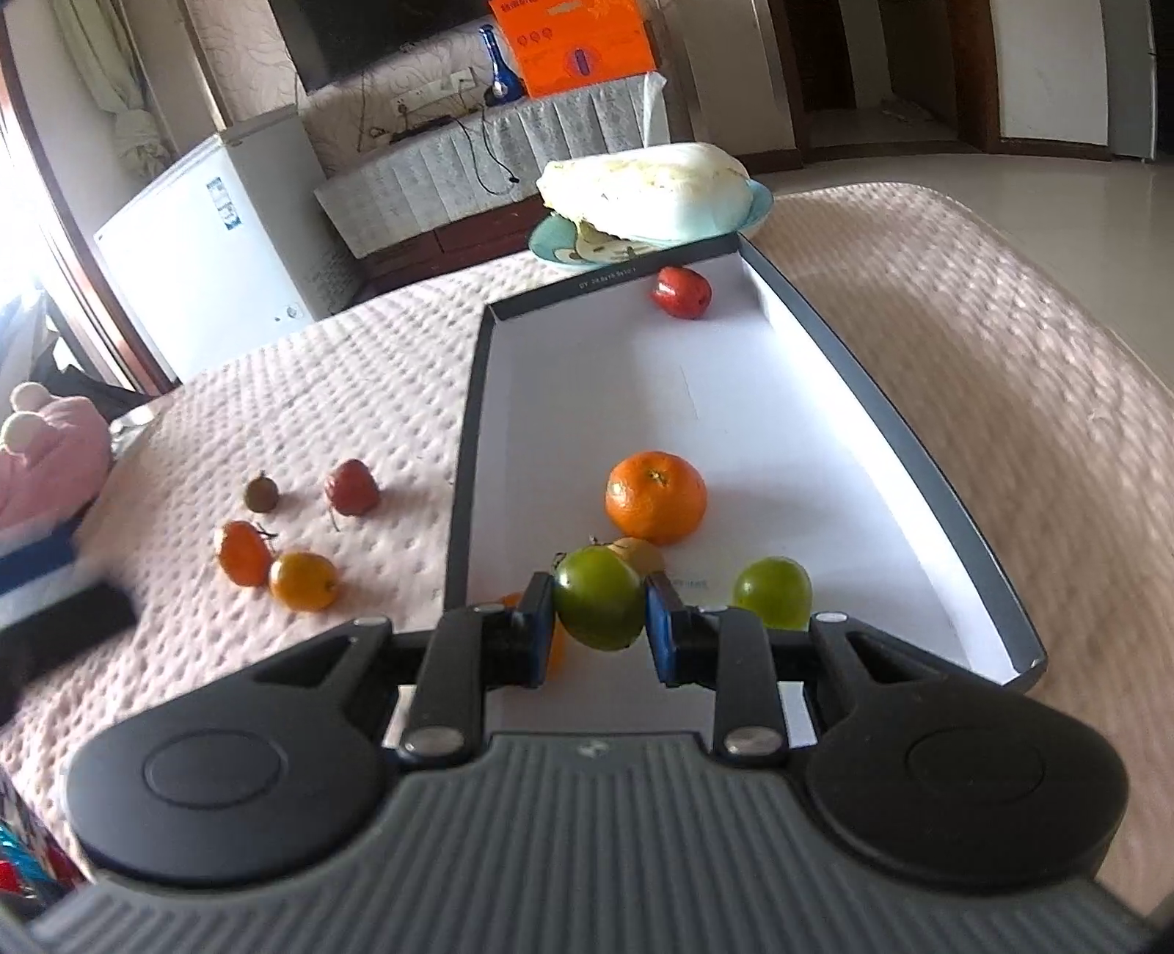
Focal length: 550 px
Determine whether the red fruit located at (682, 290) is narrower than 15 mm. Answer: no
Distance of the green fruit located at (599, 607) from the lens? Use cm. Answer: 13.5 cm
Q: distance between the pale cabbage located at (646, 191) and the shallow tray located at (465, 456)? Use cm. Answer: 25.1 cm
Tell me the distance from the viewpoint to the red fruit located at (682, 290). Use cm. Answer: 31.7 cm
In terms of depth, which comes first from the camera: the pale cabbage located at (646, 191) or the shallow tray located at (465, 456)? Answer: the shallow tray
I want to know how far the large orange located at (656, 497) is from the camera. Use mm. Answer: 202 mm
